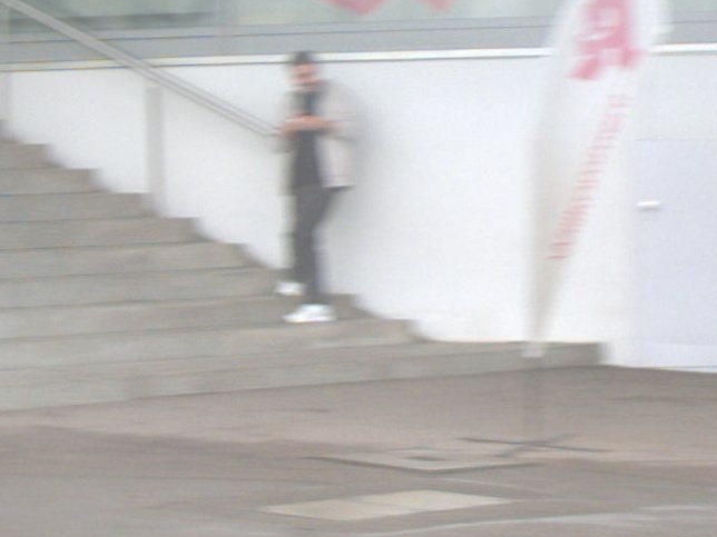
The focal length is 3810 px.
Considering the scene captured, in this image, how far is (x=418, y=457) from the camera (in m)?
20.6

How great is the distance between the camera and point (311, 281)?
81.5 ft

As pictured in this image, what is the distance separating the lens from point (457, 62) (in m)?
24.9

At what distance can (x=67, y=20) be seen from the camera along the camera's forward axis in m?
25.5

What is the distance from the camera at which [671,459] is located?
20826 mm

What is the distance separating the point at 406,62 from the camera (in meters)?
25.0

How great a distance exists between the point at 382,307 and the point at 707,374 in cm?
213

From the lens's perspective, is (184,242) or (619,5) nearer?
(619,5)

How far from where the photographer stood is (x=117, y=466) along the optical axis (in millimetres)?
19775

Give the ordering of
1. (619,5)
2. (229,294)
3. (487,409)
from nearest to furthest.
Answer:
(619,5), (487,409), (229,294)

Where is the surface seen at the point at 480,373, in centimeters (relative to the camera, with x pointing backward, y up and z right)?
(-2402, -65, 76)

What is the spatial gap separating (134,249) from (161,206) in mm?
568

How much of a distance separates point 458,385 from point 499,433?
6.96ft

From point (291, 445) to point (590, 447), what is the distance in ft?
5.41

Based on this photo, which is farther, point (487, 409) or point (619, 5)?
point (487, 409)

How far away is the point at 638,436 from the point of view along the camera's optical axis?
849 inches

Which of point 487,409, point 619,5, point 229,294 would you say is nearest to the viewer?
point 619,5

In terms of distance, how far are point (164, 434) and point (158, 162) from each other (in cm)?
441

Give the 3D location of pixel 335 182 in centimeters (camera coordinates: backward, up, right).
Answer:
(-2453, 55, -14)

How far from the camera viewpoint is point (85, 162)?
2561 centimetres

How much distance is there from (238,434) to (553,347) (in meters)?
3.89

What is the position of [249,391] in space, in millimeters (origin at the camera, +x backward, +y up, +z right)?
(-22969, -737, -650)
